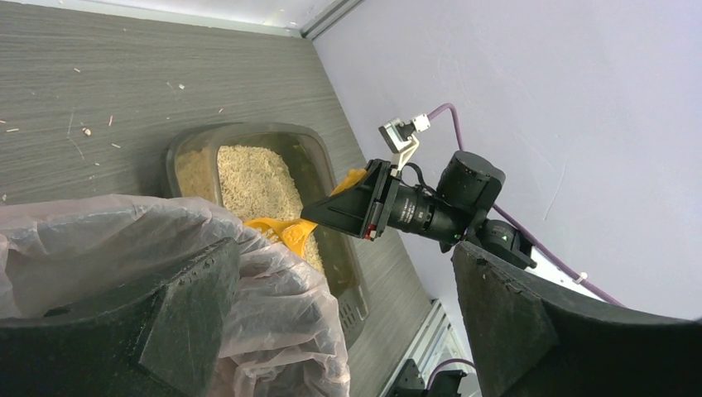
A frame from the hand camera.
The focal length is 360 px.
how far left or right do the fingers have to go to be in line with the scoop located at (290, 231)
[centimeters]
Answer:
left by 7 cm
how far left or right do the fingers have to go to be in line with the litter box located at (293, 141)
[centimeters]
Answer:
left by 9 cm
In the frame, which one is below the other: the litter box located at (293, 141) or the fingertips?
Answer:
the fingertips
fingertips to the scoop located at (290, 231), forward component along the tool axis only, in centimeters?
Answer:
approximately 17 cm
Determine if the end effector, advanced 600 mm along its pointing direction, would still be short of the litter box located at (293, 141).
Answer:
nope
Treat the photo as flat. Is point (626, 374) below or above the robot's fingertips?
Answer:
below
